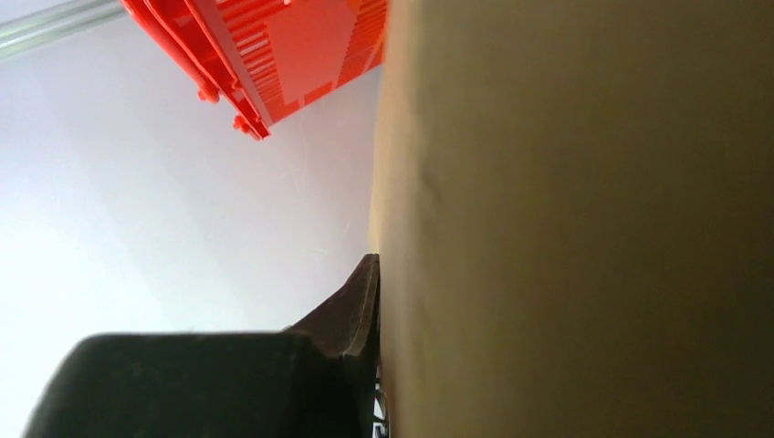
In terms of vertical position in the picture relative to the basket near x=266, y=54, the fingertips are further down.
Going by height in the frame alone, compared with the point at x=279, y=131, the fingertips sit lower.
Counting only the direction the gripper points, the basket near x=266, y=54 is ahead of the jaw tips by 7.4 in.
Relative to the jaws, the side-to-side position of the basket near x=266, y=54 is 3.1 in left.
